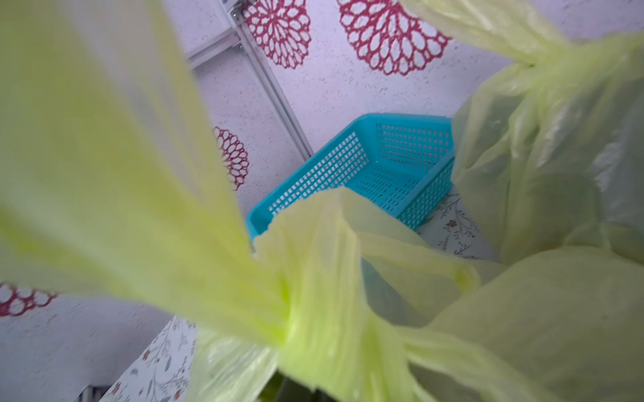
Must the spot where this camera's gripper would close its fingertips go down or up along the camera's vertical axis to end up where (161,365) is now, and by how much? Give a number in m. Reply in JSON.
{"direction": "down", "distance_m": 0.248}

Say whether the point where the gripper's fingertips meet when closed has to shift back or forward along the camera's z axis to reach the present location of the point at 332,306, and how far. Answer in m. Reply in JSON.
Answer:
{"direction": "back", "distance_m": 0.023}

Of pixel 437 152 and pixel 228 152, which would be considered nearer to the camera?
pixel 437 152

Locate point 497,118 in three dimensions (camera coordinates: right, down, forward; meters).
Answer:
(0.125, -0.052, 0.158)

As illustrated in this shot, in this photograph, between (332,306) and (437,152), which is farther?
(437,152)

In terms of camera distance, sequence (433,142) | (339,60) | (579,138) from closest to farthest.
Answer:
(579,138) → (433,142) → (339,60)

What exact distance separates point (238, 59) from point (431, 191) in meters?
0.55

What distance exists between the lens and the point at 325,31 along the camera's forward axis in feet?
1.45

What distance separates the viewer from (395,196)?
448 millimetres

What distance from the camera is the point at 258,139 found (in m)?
0.65

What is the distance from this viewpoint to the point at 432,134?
40.1 cm

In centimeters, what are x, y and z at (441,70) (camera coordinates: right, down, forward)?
(20.0, -19.2, 36.6)

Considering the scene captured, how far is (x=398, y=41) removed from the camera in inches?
14.83

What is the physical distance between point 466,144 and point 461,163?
0.01 metres

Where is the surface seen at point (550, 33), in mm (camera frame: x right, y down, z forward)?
(147, -97, 142)

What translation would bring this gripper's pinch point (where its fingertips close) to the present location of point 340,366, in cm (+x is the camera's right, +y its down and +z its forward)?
(0.6, -0.5, -3.0)

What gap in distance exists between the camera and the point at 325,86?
535 mm

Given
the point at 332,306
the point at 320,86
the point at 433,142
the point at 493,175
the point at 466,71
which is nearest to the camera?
the point at 332,306

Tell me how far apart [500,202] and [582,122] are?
0.213 feet

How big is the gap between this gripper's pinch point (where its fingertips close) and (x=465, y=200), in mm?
164

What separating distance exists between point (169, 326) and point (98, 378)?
0.19m

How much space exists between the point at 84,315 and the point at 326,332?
0.65 metres

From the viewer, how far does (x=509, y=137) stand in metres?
0.15

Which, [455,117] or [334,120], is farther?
[334,120]

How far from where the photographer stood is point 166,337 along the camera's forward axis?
1.547 ft

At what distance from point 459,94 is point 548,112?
283 millimetres

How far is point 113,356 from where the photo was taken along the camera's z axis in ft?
1.65
